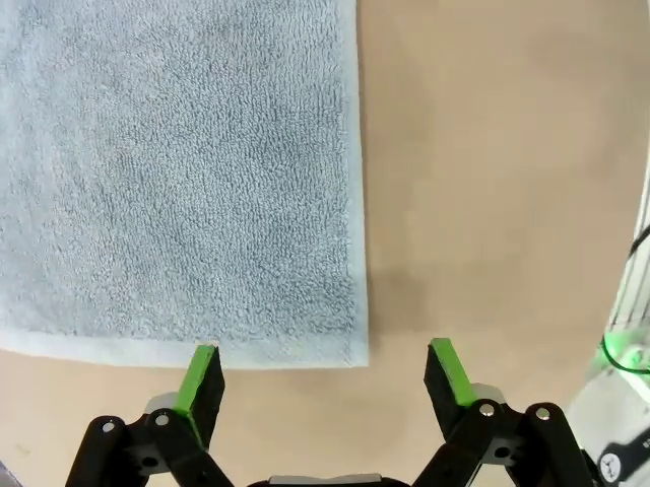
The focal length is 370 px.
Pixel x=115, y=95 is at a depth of 13 cm.
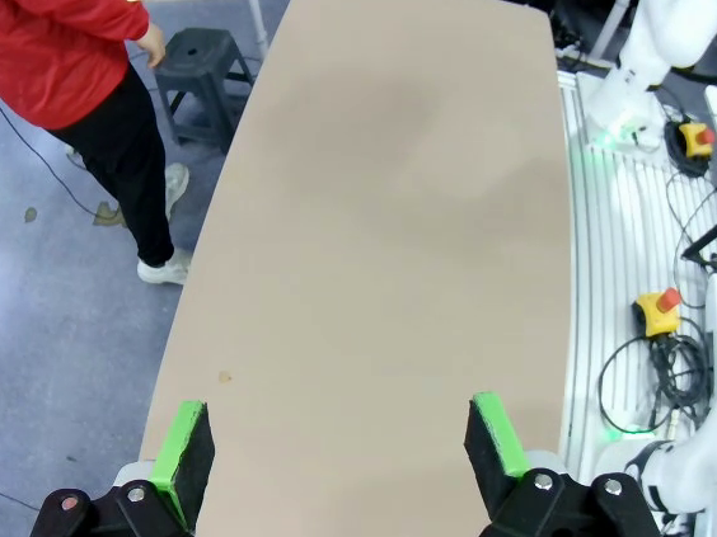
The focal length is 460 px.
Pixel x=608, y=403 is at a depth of 75 cm.
